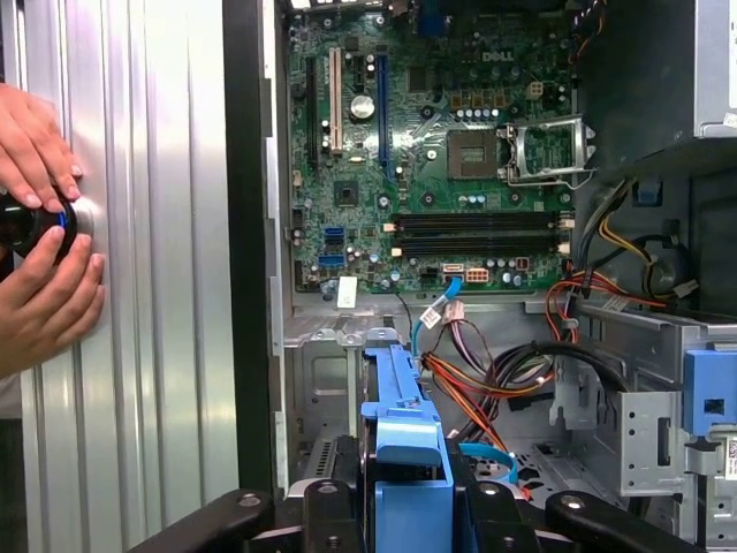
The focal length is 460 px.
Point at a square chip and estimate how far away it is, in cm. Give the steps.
Location: (472, 149)
Edges: (448, 155), (496, 153)
Span in the image = √((496 − 448)² + (155 − 153)²) = 48 px
Actual span ≈ 4.0 cm
Depth = focal length × actual span ÷ span in the image = 460 × 4.0 ÷ 48 = 38.3 cm
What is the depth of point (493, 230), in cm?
39.0
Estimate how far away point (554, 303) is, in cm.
38.3
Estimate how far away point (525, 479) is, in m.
0.363
